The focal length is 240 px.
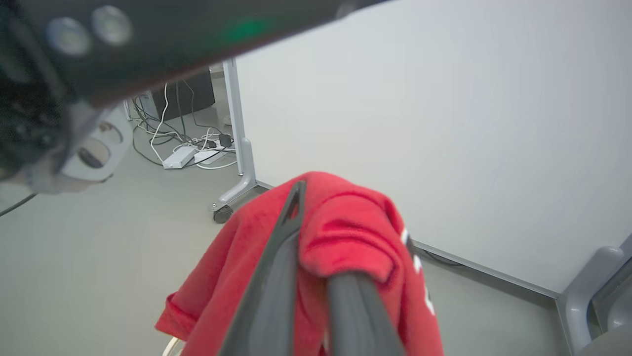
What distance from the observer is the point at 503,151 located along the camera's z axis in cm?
46.2

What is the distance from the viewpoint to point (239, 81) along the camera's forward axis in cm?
73.9

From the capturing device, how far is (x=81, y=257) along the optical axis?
2.209 ft

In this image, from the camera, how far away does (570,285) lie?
0.50 metres

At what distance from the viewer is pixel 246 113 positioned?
2.551 feet

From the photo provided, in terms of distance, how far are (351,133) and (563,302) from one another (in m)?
0.61

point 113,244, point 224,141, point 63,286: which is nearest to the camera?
point 63,286

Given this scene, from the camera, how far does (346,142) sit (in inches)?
24.97

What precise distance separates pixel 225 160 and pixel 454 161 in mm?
998

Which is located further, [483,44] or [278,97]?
[278,97]

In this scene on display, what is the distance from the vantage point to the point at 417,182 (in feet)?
1.91

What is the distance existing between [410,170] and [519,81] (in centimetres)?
26.2

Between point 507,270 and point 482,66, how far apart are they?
0.47m

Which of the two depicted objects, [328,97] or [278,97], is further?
[278,97]

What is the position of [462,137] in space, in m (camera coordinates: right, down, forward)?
(0.304, -0.079, 0.489)

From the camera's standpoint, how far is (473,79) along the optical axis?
438 millimetres

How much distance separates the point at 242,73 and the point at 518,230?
0.80 m

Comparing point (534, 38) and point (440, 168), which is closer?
point (534, 38)

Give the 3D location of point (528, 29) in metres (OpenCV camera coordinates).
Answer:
(0.344, -0.236, 0.370)

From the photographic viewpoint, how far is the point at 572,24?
0.34m

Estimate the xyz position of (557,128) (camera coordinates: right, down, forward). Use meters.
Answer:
(0.425, -0.083, 0.404)

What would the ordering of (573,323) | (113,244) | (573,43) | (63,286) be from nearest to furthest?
(573,43)
(573,323)
(63,286)
(113,244)

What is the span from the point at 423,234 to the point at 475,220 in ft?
0.43
